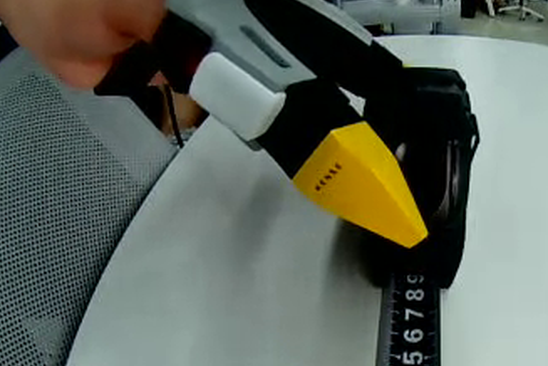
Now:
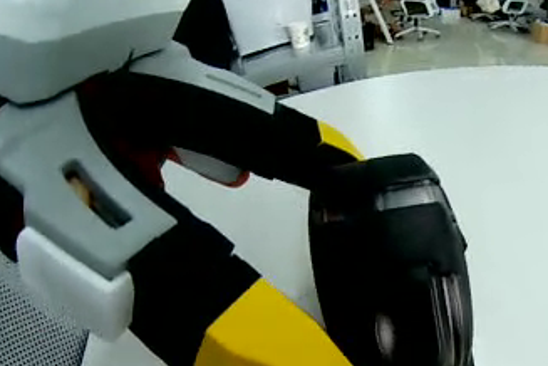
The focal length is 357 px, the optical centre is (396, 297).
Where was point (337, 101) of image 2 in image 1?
[423, 49]
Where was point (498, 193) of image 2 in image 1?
[543, 148]
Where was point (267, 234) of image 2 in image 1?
hidden
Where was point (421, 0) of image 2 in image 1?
out of view
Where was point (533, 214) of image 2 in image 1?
out of view
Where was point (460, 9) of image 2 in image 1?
out of view
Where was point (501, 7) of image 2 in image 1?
out of view
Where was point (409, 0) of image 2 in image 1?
out of view
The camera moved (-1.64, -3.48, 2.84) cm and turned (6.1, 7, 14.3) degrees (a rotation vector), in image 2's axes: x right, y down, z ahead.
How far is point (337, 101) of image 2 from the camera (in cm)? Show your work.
In image 1: (423, 49)
Lens distortion: too large to triangulate
Depth ~ 36.3 cm
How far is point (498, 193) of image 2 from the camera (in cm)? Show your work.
In image 1: (543, 148)
Lens distortion: too large to triangulate
Depth ~ 22.6 cm
